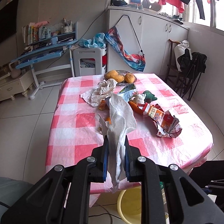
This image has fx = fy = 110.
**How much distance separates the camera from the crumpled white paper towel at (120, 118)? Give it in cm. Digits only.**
11.1

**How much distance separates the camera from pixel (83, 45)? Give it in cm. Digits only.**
100.2

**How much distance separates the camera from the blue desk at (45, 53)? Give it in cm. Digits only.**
78.1

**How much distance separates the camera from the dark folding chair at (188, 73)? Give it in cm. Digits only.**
93.3

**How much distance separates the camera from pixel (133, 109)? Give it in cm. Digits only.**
33.3

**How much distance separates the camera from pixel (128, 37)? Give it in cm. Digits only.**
101.1

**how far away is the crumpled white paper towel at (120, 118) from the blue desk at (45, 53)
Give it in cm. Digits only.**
110.8

